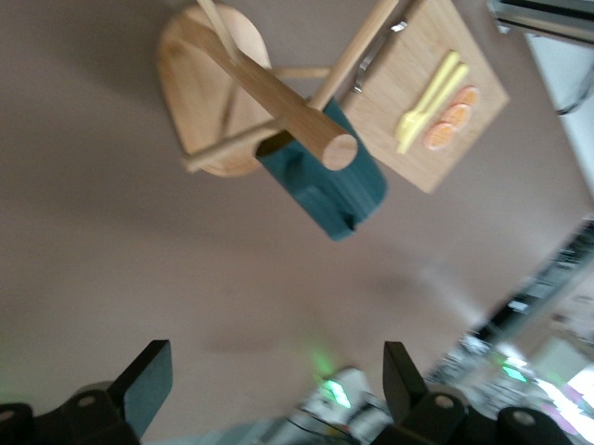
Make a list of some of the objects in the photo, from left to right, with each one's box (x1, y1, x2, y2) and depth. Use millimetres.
- wooden stool: [159, 0, 398, 176], 447 mm
- teal plastic container: [256, 100, 387, 241], 285 mm
- wooden cutting board: [343, 0, 509, 193], 550 mm
- yellow spoon: [395, 50, 460, 141], 569 mm
- yellow spoon: [397, 63, 470, 154], 593 mm
- orange slice: [423, 122, 457, 151], 666 mm
- orange slice: [442, 103, 471, 130], 655 mm
- orange slice: [453, 85, 480, 107], 640 mm

